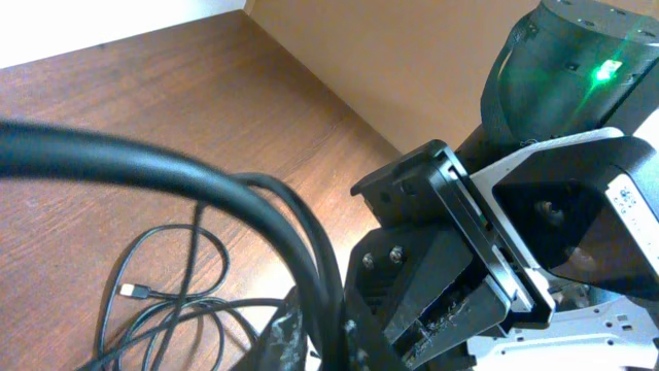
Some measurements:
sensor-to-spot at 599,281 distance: 0.110 metres
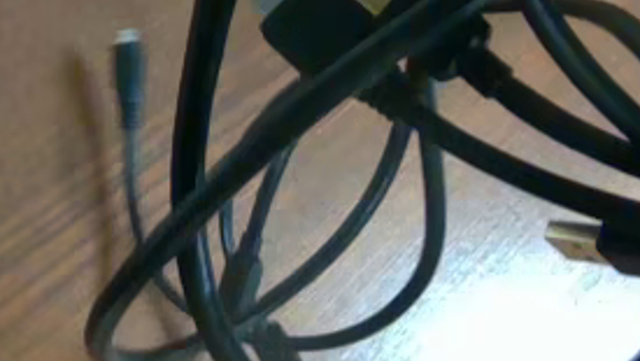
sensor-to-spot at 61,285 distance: 0.315 metres
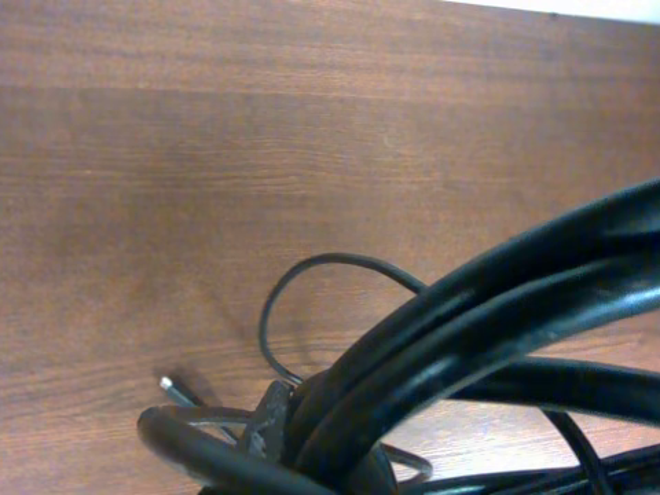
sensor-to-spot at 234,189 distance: 0.390 metres
